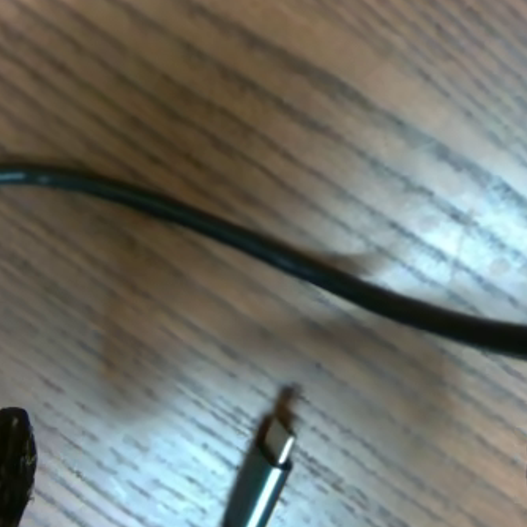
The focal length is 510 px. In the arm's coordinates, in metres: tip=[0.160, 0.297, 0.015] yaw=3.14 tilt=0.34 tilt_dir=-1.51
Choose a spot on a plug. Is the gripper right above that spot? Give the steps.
Plug: at (261, 477)
Going straight down, the gripper lands at: (287, 388)
Gap right in the image ~ -0.006 m
Gap up in the image ~ -0.021 m
Image right, in the arm's axes = (cos(yaw), sin(yaw)) = (cos(3.14), sin(3.14)) = (-1.000, 0.002)
Image up, in the arm's axes = (-sin(yaw), cos(yaw)) = (-0.002, -1.000)
Move = gap right * image right + gap up * image up = -0.006 * (-1.000, 0.002) + (-0.021) * (-0.002, -1.000) = (0.006, 0.021) m
New position = tip + move = (0.160, 0.297) + (0.006, 0.021) = (0.166, 0.318) m
Length of the move = sqrt(0.006**2 + 0.021**2) = 0.022 m
Lined up (within 0.02 m)? 0.022 >= 0.02, so no
